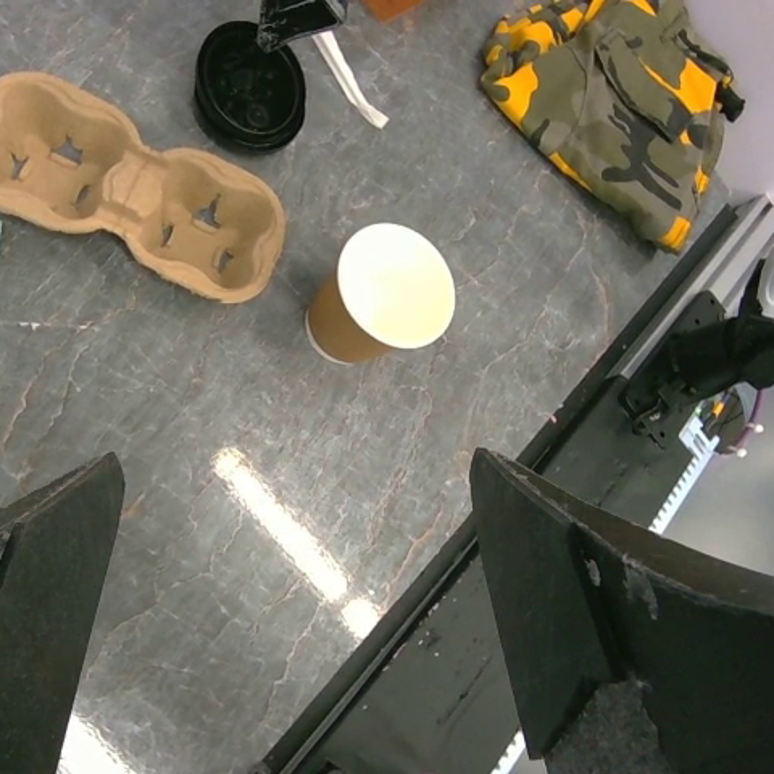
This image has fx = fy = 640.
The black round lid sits 50.6 centimeters from the camera.
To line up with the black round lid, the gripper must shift left.
